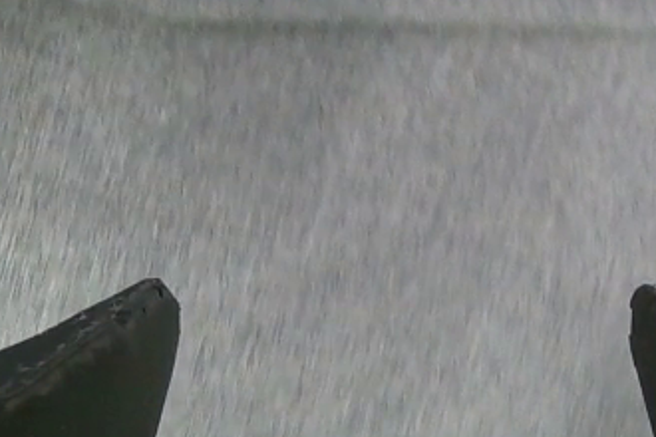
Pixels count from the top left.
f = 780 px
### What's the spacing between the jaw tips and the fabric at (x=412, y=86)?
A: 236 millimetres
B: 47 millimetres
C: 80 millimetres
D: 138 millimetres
D

